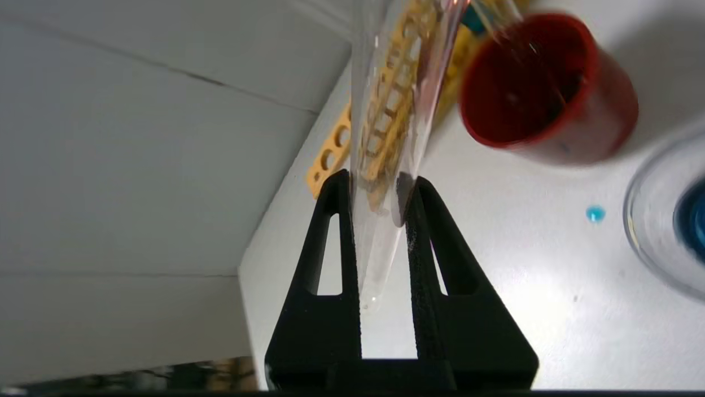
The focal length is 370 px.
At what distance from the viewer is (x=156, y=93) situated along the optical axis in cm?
47.7

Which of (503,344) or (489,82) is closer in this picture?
(503,344)

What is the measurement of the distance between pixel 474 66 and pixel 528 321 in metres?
0.193

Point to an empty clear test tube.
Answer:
[383,135]

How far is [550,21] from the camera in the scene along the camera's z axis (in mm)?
215

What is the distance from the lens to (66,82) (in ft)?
1.406

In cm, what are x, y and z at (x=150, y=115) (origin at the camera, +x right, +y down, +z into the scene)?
(-27.9, -11.5, 49.5)

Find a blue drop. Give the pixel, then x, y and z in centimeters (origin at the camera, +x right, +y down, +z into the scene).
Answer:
(594, 213), at (17.0, 1.0, 25.7)

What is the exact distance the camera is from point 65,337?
71.7 centimetres

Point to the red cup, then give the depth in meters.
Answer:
(529, 80), 0.258 meters

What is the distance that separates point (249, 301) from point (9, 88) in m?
0.477

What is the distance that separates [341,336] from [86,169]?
0.579m

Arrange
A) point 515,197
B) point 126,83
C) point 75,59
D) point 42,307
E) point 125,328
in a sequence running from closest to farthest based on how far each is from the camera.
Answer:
1. point 515,197
2. point 75,59
3. point 126,83
4. point 42,307
5. point 125,328

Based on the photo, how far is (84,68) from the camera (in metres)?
0.426

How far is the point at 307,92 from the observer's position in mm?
563

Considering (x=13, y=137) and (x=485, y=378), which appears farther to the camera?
(x=13, y=137)

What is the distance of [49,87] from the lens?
42.5 cm

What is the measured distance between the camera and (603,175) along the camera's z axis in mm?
259

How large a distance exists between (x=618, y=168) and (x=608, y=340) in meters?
0.115

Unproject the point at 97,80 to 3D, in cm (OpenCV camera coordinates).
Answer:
(-31.7, -14.7, 44.1)
